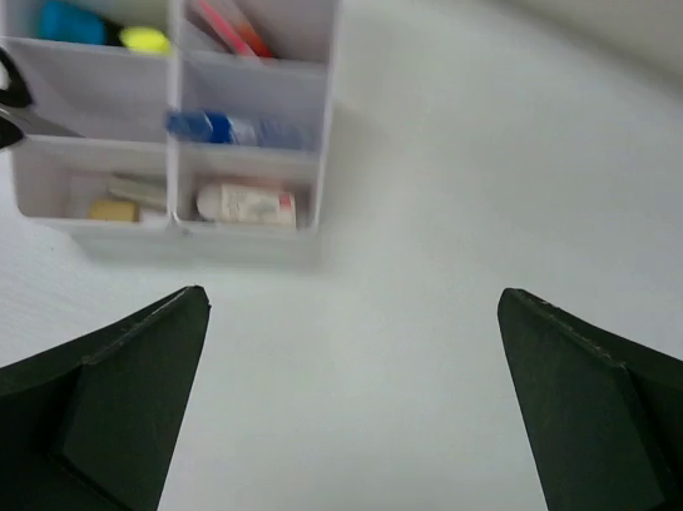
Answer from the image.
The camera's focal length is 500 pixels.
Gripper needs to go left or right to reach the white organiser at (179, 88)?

Left

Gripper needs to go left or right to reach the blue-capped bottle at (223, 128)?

Left

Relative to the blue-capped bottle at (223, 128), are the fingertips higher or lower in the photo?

Lower

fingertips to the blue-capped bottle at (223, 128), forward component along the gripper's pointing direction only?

178 millimetres

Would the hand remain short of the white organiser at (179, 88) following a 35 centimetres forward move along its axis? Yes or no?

No

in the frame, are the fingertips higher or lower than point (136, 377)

Higher

